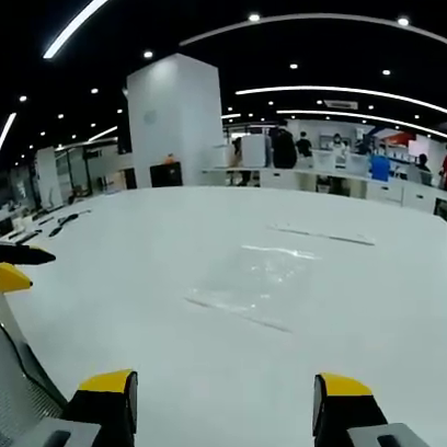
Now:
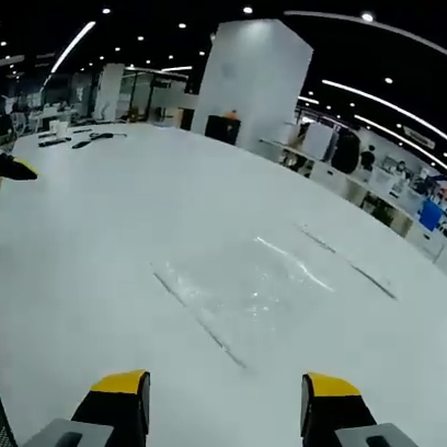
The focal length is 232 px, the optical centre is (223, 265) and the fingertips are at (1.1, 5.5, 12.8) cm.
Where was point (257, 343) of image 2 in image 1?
[283, 313]
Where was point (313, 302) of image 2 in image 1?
[311, 273]
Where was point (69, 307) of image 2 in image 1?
[130, 345]
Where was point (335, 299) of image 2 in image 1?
[327, 265]
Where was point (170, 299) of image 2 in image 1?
[206, 309]
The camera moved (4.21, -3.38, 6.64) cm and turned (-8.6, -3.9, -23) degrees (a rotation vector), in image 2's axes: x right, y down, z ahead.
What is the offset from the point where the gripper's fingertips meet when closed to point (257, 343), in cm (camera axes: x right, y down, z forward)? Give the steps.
Same point in image 1: (283, 313)
Lens distortion: small
Corrected for the turn = (283, 313) rotated by (8.6, 3.9, 23) degrees = (281, 301)
Shift in y = 301 - 343 = -42 px
Pixels from centre = 301 - 265 = 36 px
Depth = (focal length * move down - pixels from centre * move ahead) / shift = (232 * (-3.38) - 36 * 6.64) / (-42) = (-784.16 - 239.04) / (-42) = -1023.2 / (-42) = 24.4 cm
Right of the camera: about 3.7 cm
Down from the camera: about 8.7 cm
Offset = (right, down, depth) - fingertips = (3.7, 8.7, 24.4) - (1.1, 5.5, 12.8) = (2.6, 3.2, 11.6) cm
If I closed now, would that point be between the fingertips? no
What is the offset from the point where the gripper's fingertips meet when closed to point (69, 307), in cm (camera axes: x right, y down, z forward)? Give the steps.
Same point in image 1: (130, 345)
Lens distortion: too large to triangulate
Depth: about 20.5 cm
Right of the camera: about -16.5 cm
Down from the camera: about 4.5 cm
Offset = (right, down, depth) - fingertips = (-16.5, 4.5, 20.5) - (1.1, 5.5, 12.8) = (-17.6, -1.0, 7.7) cm
If I closed now, would that point be between the fingertips? no
